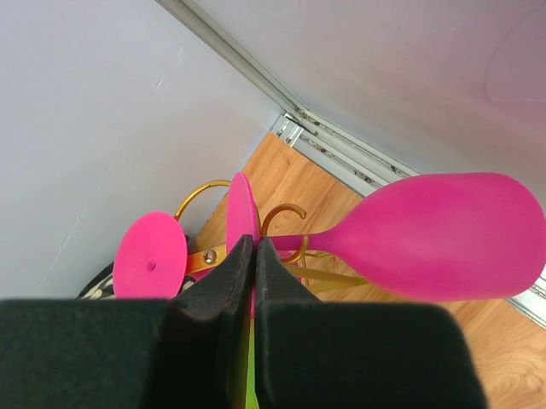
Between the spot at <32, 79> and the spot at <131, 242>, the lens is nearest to the spot at <131, 242>.
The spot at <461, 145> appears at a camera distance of 283 millimeters.
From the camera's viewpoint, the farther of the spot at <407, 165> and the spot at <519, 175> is the spot at <407, 165>.
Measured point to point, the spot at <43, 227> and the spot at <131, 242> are 366 millimeters apart.
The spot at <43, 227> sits 512 millimeters from the camera.
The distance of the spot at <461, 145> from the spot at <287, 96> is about 407 millimeters.
